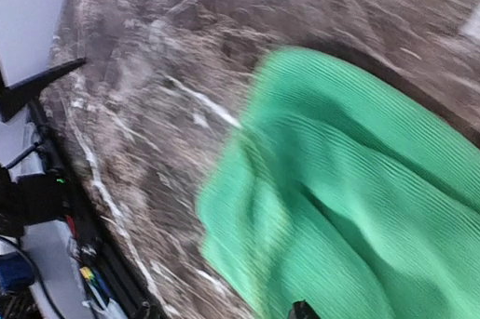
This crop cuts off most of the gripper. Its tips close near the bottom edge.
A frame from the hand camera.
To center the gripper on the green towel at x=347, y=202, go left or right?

right

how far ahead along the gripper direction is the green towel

2.1 inches

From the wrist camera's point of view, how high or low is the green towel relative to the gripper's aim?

up by 0.3 inches

